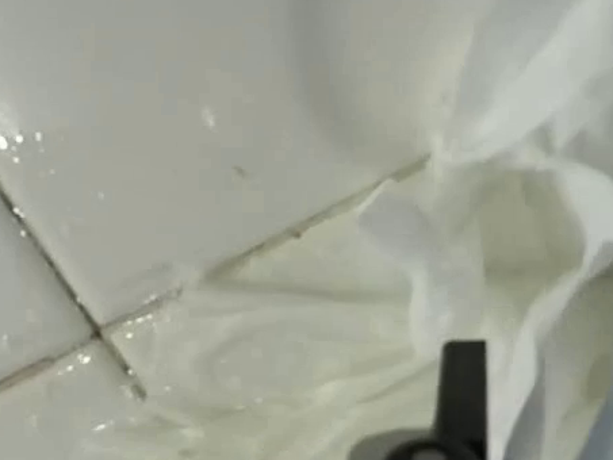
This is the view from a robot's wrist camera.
Query: How far does the wet table at (222, 23) lie from the point of view of this shot?
Result: ~7.5 inches
Query: Looking at this photo, what's the depth of the counter at (154, 37)?
Result: ~7.5 inches
Query: How much distance separates the camera from the surface at (359, 307)?
Result: ~8.1 inches
Query: Could you estimate how far the surface at (102, 453) is from the camera?
Result: ~8.5 inches
Query: Compute the depth of the surface at (95, 422) in camera coordinates.
Result: ~8.4 inches
Query: Depth of the surface at (548, 50) from the viewer?
Result: ~7.2 inches
